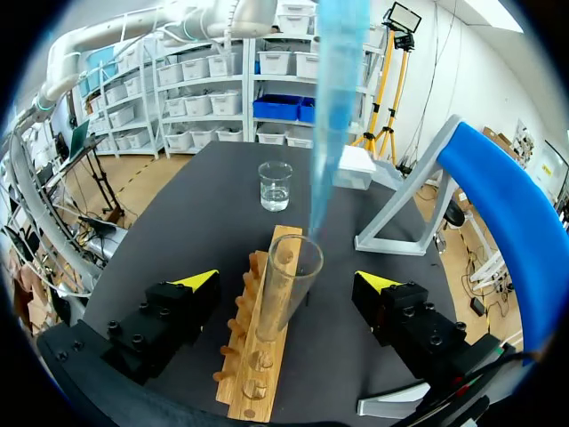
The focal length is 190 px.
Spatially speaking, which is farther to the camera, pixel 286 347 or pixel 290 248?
pixel 286 347

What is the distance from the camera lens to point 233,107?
1.59 meters

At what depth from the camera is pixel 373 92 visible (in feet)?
4.36

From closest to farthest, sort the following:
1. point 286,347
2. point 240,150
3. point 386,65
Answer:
point 286,347 → point 240,150 → point 386,65

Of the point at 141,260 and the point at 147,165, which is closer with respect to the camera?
the point at 141,260

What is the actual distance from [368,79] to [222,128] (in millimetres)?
1719

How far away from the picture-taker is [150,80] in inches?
61.80

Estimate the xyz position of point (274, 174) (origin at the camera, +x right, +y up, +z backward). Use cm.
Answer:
(-2.8, 6.5, -36.7)

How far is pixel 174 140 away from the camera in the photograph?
1.84 m

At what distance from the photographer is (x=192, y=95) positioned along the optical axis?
67.99 inches

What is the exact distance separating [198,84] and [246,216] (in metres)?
2.39

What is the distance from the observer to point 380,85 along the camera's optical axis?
117.2 centimetres

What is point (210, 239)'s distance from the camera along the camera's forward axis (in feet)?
1.05

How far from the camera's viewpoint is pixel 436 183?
2.05m

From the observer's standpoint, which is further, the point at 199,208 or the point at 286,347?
the point at 199,208

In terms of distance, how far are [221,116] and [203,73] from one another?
21.95 inches

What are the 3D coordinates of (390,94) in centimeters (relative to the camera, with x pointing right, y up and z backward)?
(116.9, 129.0, -162.1)

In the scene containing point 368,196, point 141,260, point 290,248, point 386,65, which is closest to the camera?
point 290,248

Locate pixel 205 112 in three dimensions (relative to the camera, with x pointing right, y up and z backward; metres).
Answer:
(-0.885, 1.022, -1.690)

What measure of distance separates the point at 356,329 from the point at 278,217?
0.25 meters

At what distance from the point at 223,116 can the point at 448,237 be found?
2625 millimetres

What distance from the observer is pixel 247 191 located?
1.410 ft

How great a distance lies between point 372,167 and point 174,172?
2.11 m
